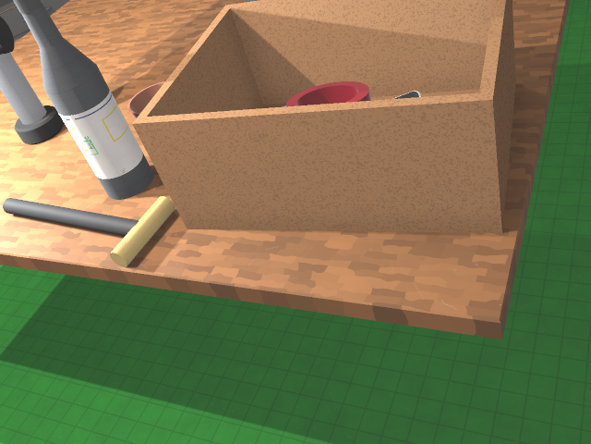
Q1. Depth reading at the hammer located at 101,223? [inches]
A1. 33.6 inches

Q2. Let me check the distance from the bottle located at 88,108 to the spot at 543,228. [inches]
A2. 47.2 inches

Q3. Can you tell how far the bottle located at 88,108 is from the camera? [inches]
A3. 32.6 inches

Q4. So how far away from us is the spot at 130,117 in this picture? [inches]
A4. 43.9 inches

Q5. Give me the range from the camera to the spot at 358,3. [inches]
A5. 33.3 inches

